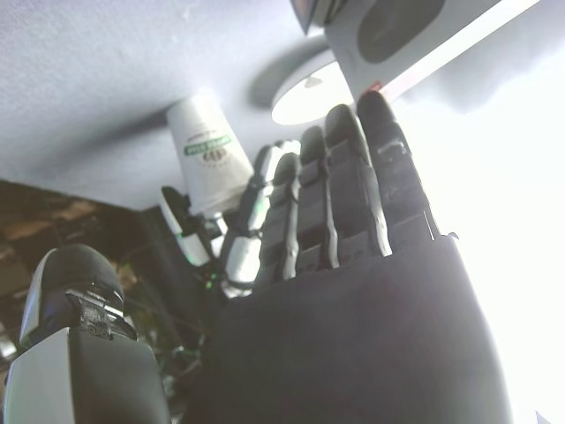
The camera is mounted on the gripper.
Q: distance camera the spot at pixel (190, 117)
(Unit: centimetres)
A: Roughly 28.1 cm from the viewpoint.
